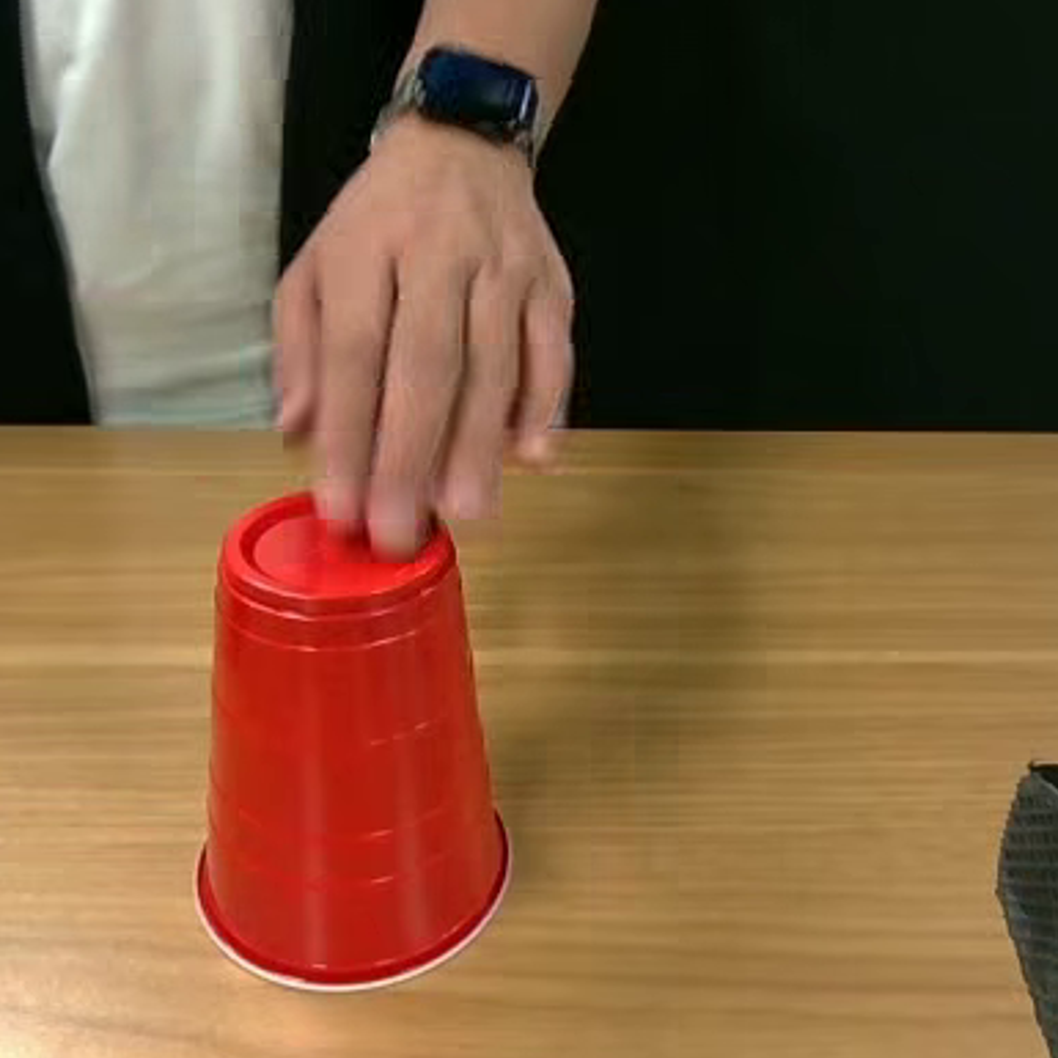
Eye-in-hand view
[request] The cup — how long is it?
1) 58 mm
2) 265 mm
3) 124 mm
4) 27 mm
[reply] 3)
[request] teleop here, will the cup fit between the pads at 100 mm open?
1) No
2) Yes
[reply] 2)
